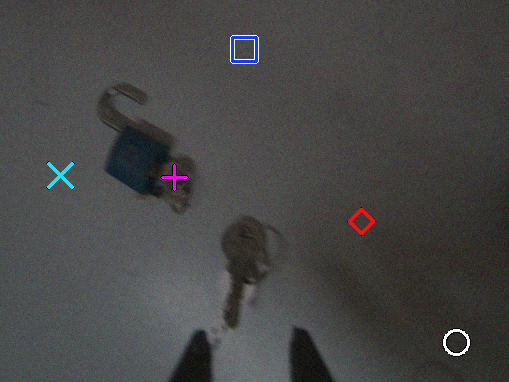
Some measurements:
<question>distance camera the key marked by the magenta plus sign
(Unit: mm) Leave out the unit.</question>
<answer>157</answer>
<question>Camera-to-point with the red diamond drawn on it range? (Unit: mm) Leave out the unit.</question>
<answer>139</answer>
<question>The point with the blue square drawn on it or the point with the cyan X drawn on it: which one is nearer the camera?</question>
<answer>point with the blue square drawn on it</answer>
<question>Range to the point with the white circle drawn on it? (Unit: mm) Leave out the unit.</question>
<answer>129</answer>
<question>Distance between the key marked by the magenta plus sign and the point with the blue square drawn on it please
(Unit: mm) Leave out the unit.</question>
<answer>66</answer>
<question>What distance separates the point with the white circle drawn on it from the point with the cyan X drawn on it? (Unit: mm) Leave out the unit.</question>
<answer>199</answer>
